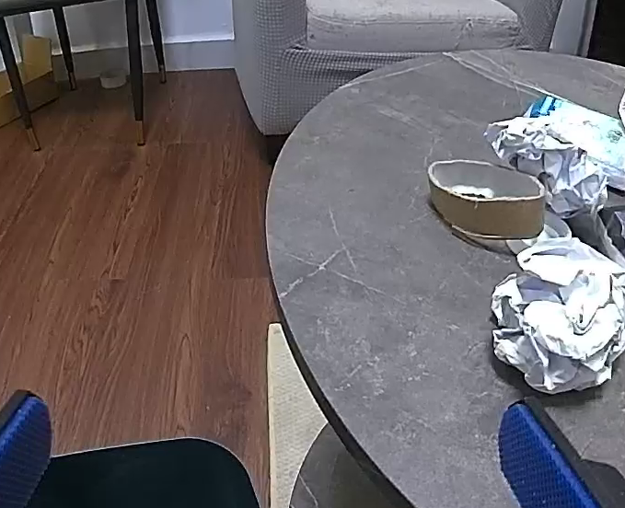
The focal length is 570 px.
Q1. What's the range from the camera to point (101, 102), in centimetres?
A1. 155.2 cm

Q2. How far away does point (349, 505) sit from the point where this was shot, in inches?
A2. 21.4 in

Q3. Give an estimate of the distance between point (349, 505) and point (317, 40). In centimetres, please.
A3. 83.5 cm

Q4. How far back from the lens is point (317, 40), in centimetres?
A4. 104.0 cm

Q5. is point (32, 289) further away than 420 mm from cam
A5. Yes

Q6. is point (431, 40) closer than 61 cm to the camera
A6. No

